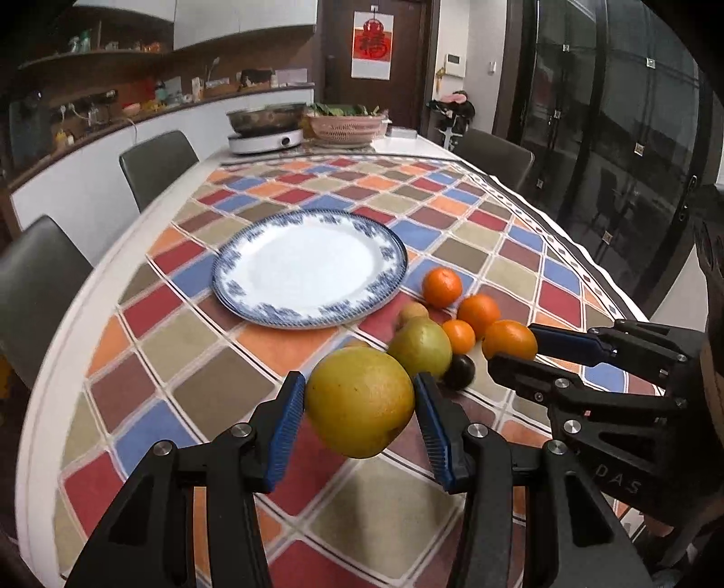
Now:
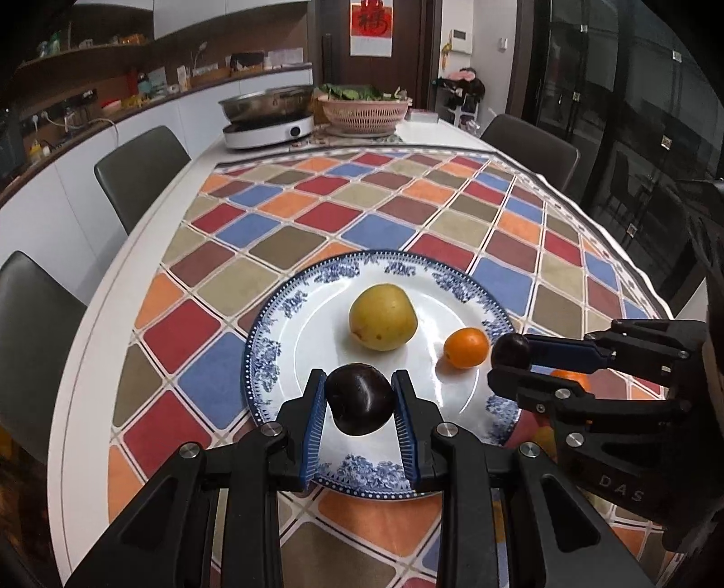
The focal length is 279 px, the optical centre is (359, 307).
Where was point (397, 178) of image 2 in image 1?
[355, 174]
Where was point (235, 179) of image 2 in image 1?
[233, 174]
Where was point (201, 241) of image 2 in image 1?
[202, 210]
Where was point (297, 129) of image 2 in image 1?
[287, 139]
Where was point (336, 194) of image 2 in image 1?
[305, 184]
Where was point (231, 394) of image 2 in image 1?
[203, 282]
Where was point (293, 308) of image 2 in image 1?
[254, 238]
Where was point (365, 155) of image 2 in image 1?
[338, 160]
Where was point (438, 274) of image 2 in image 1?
[357, 223]
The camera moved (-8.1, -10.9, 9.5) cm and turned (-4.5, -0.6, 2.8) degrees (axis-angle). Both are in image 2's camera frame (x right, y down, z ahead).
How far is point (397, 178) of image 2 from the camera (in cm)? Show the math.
Same point in image 1: (355, 174)
Lens distortion: too large to triangulate
Depth ≈ 43.6 cm
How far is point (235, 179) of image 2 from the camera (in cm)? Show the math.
Same point in image 1: (233, 174)
Lens distortion: too large to triangulate
Depth ≈ 46.0 cm
